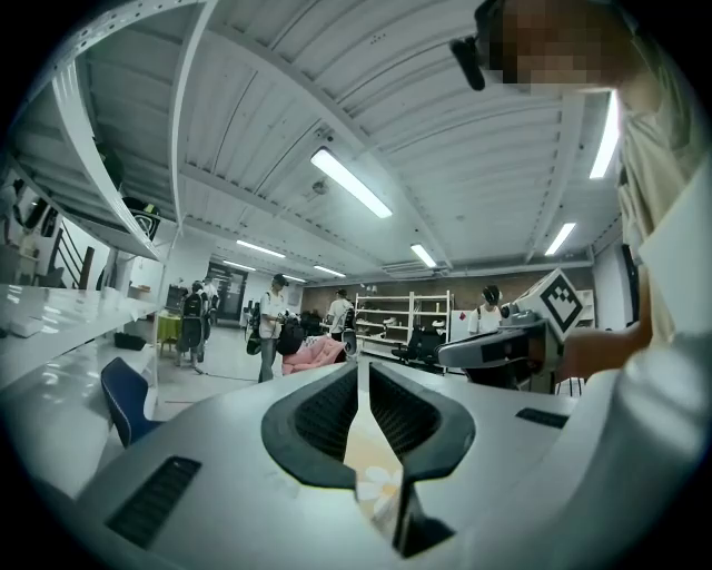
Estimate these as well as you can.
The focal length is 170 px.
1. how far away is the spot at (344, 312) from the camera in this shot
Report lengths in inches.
121
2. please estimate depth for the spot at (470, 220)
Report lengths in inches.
97
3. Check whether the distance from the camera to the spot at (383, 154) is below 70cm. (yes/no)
no
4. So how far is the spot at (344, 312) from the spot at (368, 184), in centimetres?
217
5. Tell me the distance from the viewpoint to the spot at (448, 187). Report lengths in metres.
1.90
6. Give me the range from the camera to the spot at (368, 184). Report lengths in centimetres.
209
